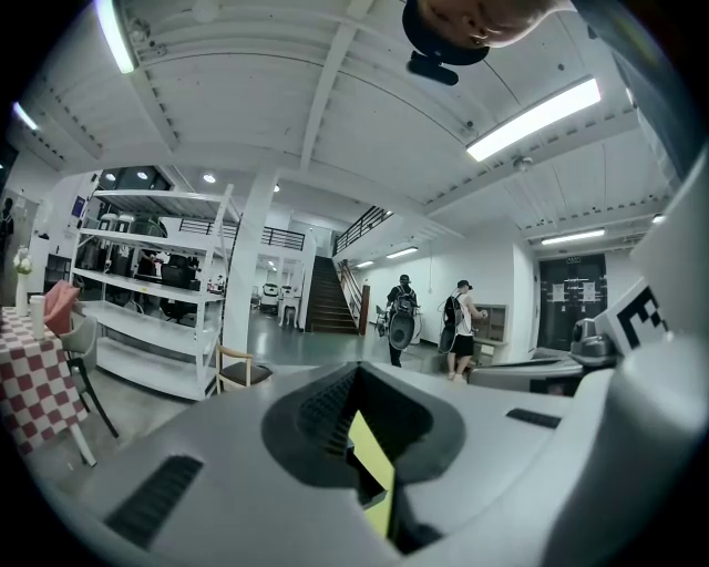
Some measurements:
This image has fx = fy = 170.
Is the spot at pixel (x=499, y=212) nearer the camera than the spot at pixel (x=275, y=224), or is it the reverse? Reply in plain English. The spot at pixel (x=499, y=212) is closest.
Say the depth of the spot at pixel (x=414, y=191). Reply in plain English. Maybe 2.28 metres.
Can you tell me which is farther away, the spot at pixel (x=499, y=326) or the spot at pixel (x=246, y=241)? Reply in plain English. The spot at pixel (x=499, y=326) is deeper.
